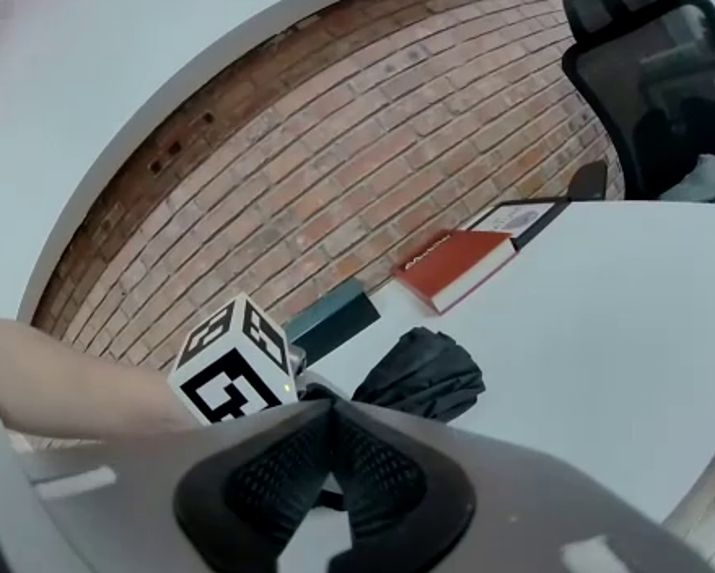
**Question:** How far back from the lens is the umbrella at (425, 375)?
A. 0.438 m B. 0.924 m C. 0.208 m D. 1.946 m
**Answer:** C

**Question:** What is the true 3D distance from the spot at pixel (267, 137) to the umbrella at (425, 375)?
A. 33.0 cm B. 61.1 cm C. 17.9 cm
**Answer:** B

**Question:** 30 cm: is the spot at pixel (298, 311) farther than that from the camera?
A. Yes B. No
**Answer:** A

